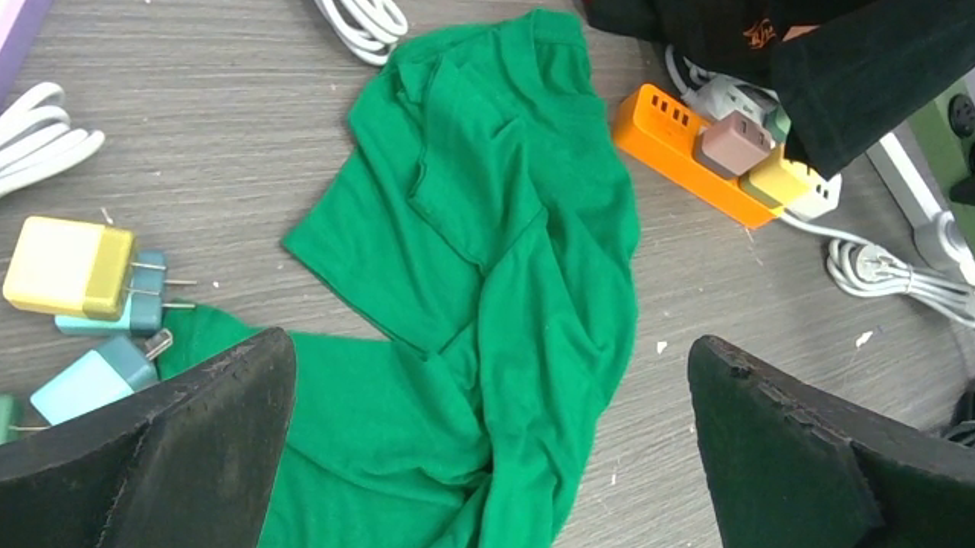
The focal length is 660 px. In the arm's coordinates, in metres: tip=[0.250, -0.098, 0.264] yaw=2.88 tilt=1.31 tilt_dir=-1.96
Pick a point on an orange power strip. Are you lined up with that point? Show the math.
Orange power strip: pixel (655, 127)
Spot straight below the gripper: (306, 457)
Offset right in the image ~ 0.233 m
Offset up in the image ~ 0.257 m
Image right, in the arm's axes = (cos(yaw), sin(yaw)) = (cos(2.88), sin(2.88)) = (-0.966, 0.259)
Image up, in the arm's axes = (-sin(yaw), cos(yaw)) = (-0.259, -0.966)
Move = offset right * image right + offset up * image up = 0.233 * (-0.966, 0.259) + 0.257 * (-0.259, -0.966) = (-0.292, -0.188) m
Target = tip + move = (0.250, -0.098) + (-0.292, -0.188) = (-0.042, -0.286) m
Length of the move = sqrt((-0.292)**2 + (-0.188)**2) = 0.347 m
Lined up (within 0.02 m)? 0.347 >= 0.02, so no
